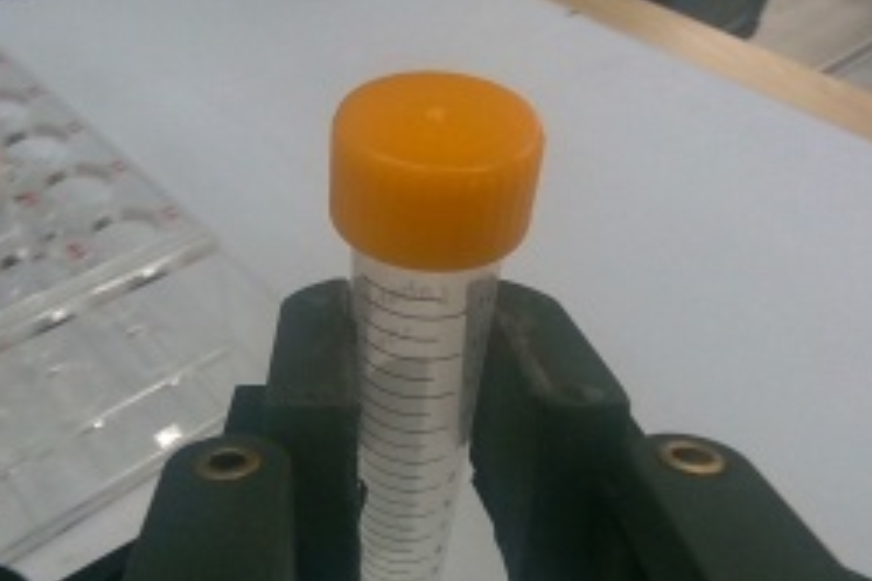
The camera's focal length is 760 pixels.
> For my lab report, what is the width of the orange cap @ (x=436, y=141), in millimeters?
For the orange cap @ (x=436, y=141), the width is 18 mm.
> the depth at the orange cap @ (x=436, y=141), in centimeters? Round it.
From the viewpoint of this photo, the orange cap @ (x=436, y=141) is 6 cm away.
